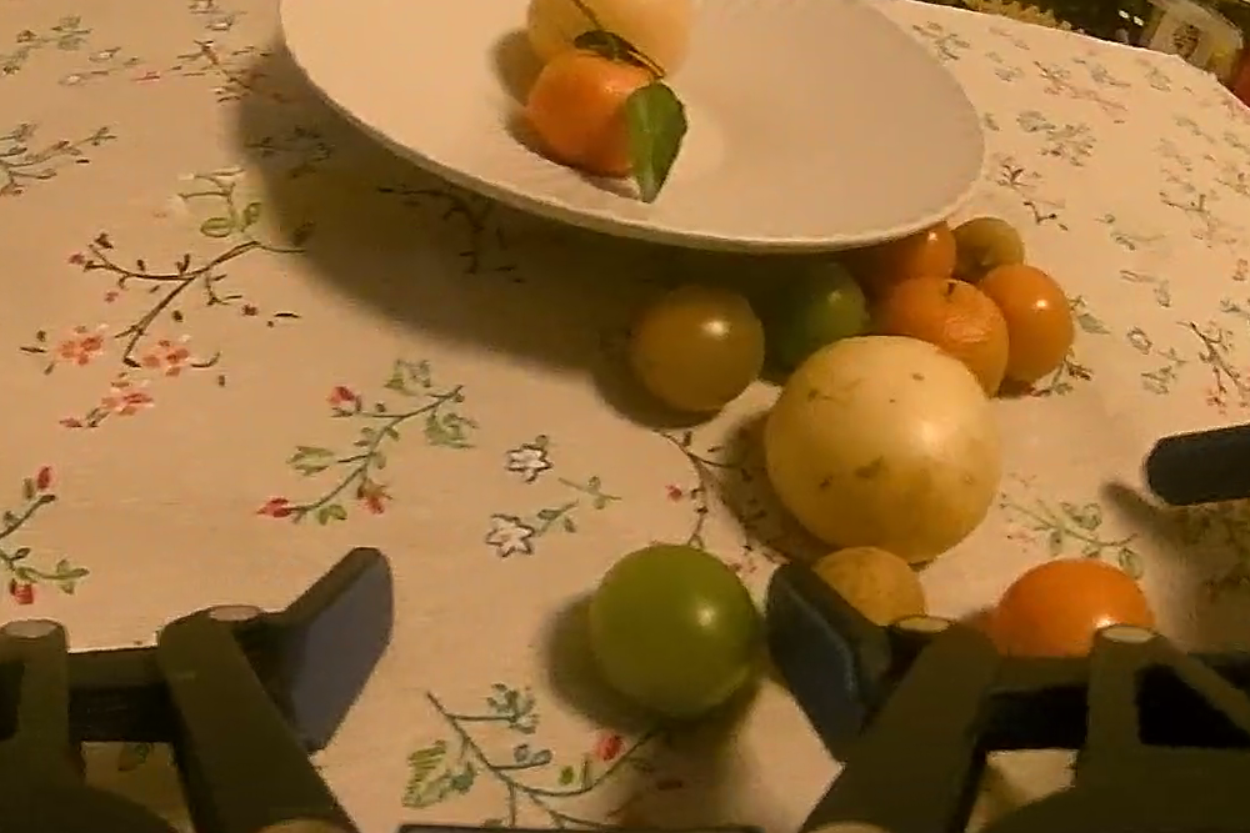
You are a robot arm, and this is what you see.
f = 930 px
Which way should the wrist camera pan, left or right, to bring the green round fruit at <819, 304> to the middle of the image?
right
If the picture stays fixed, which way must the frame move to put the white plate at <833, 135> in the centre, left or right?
right
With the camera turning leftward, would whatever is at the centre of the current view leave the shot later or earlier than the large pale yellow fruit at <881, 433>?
later
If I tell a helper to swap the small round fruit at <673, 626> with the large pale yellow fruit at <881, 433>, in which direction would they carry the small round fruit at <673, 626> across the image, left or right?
right
